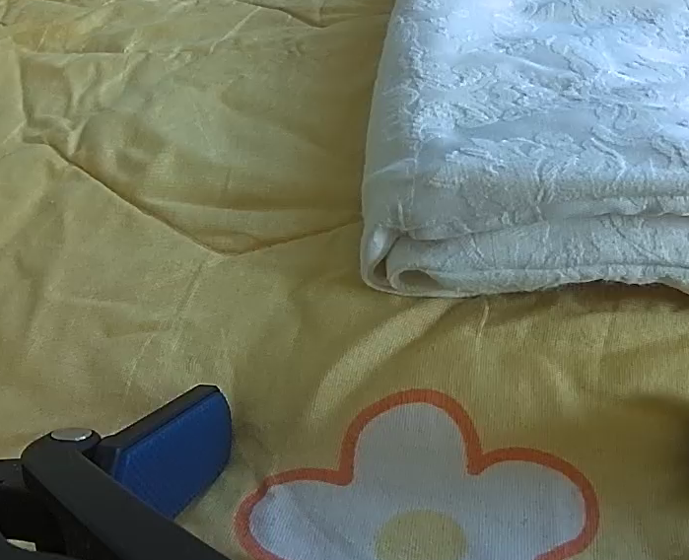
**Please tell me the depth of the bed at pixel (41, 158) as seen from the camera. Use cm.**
Roughly 23.7 centimetres

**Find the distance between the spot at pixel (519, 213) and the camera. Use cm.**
Roughly 15.2 centimetres

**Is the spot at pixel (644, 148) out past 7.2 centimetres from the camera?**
Yes

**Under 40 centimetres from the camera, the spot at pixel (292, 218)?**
Yes

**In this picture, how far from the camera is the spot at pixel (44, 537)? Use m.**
Roughly 0.095 metres

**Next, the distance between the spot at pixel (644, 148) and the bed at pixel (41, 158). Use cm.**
Roughly 19.2 centimetres

